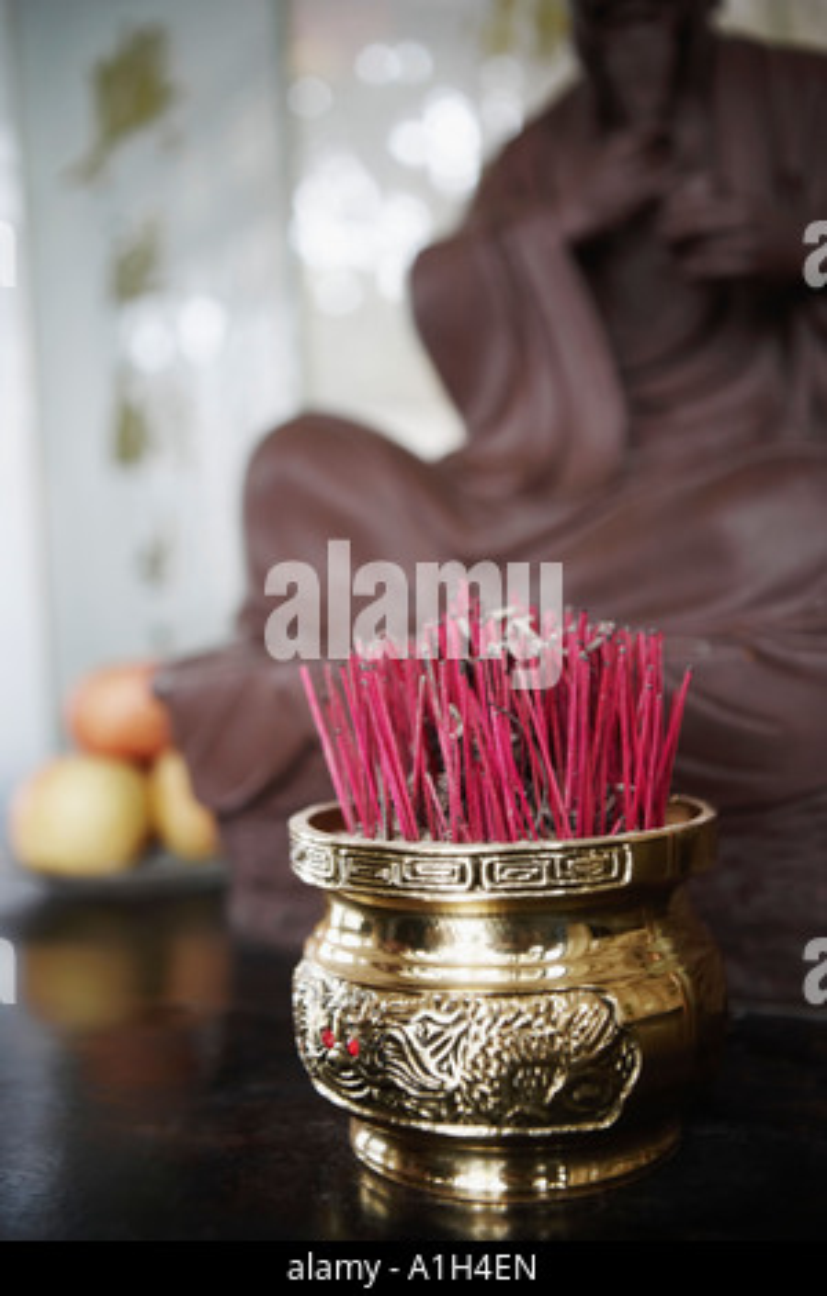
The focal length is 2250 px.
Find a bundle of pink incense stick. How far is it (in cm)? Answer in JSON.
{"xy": [500, 734], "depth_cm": 65.7}
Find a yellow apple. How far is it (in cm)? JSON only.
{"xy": [81, 817], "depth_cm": 115.3}
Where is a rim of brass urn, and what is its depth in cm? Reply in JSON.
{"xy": [500, 861], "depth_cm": 64.0}
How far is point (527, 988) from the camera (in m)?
0.647
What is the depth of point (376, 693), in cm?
67.5
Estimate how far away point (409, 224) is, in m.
1.590
